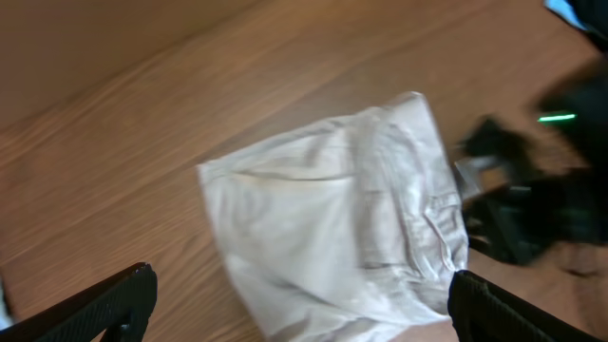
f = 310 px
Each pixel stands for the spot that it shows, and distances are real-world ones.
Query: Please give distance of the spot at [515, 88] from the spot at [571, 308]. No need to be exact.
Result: About 0.30 m apart.
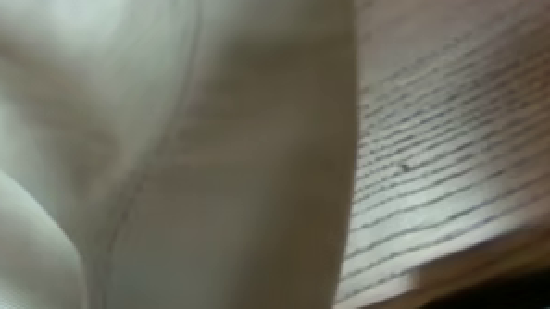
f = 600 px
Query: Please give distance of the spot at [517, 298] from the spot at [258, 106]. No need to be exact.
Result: About 0.13 m apart.
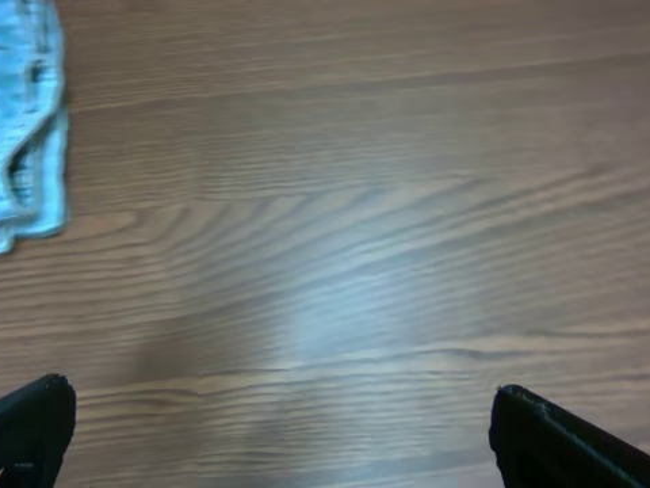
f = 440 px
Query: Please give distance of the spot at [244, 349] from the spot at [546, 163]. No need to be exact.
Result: About 0.28 m apart.
